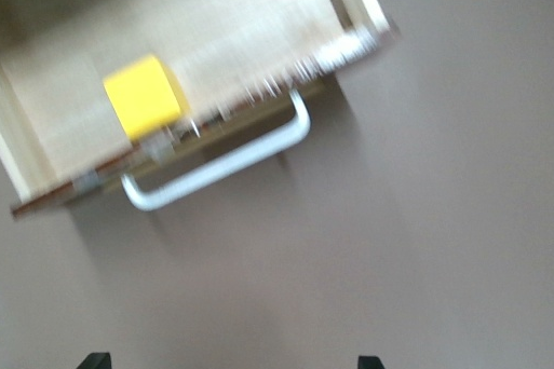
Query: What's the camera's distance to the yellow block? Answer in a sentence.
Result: From the viewpoint of this photo, the yellow block is 325 mm away.
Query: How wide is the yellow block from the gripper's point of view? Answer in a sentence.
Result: To grasp the yellow block, the gripper must open about 50 mm.
